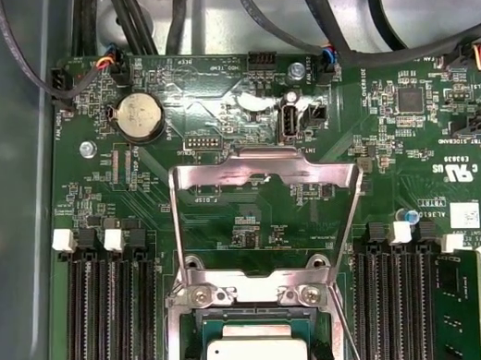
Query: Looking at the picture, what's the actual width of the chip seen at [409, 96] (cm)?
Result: 1.1
